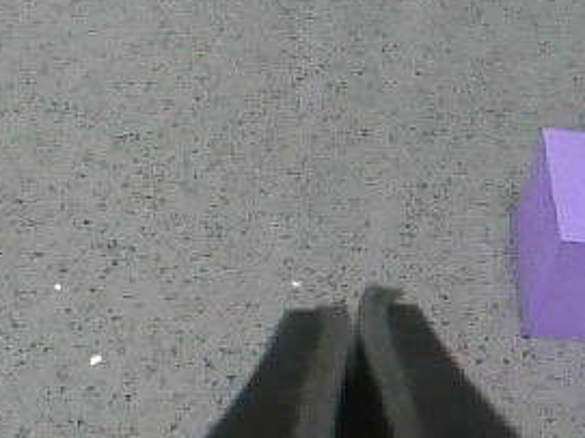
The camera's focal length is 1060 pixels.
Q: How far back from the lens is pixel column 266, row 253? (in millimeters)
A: 454 mm
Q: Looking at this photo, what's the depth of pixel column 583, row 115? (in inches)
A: 20.8 in
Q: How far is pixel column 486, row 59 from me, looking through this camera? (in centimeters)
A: 55.2 cm
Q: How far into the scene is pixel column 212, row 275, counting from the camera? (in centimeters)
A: 44.4 cm
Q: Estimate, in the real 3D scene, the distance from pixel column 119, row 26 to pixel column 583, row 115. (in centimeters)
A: 24.1 cm
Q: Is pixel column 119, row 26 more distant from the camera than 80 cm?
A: nope
